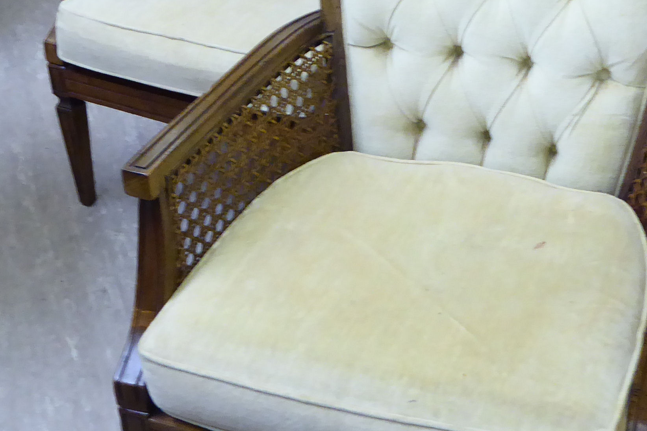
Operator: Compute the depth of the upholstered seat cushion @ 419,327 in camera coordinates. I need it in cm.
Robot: Its depth is about 172.2 centimetres.
